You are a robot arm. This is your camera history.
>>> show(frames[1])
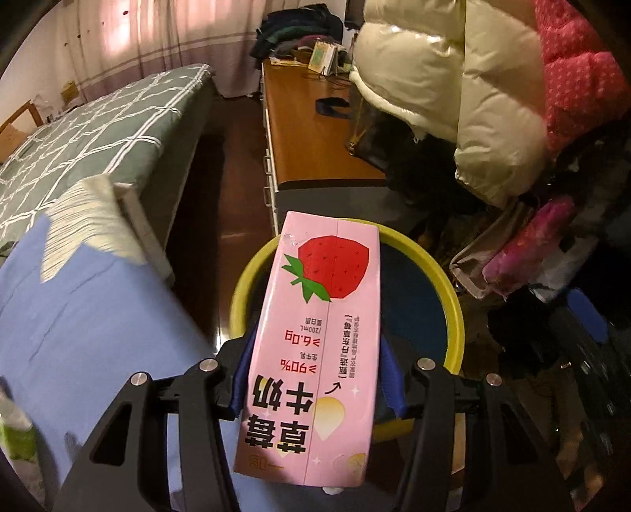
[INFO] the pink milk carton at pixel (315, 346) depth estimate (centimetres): 8.7
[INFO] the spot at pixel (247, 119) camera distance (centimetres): 200.0
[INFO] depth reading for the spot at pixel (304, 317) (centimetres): 9.3
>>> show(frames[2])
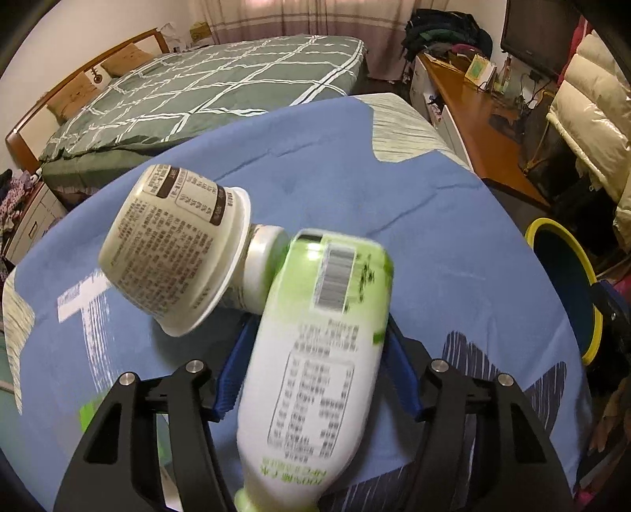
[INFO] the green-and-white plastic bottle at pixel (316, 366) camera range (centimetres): 7.4
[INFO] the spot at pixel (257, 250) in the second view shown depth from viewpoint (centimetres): 9.8
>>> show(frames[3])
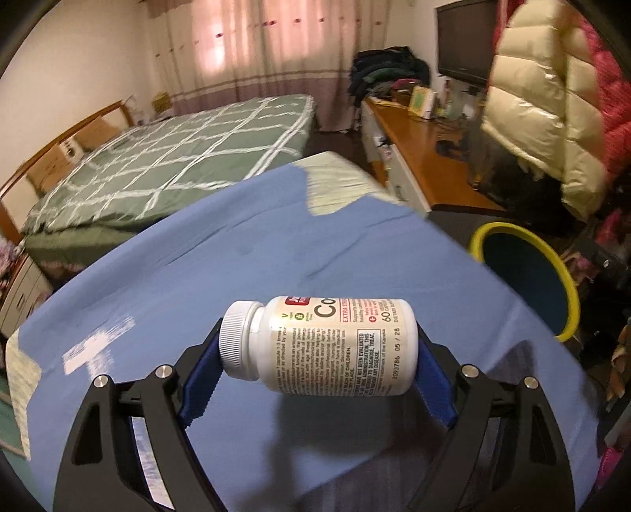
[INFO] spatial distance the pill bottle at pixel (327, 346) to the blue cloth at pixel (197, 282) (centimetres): 16.2
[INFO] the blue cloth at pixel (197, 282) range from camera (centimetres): 20.3
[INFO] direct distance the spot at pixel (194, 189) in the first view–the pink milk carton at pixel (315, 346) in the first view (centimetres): 162.1
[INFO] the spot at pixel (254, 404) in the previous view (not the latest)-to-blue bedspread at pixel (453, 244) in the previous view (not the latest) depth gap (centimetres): 9.1
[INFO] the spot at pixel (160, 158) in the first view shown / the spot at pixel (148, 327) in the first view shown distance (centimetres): 82.5
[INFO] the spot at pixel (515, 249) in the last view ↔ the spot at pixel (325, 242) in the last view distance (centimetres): 38.5
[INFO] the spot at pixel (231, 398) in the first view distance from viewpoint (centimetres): 6.4
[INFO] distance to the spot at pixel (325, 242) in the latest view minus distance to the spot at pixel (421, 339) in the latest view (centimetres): 14.2
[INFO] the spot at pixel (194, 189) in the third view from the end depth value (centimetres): 141.8
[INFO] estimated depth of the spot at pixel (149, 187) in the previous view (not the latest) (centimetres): 7.8
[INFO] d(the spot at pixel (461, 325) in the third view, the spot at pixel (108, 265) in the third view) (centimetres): 35.4
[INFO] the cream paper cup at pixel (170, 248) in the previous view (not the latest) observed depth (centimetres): 8.1
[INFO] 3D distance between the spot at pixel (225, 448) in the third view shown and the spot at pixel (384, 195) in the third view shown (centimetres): 29.7
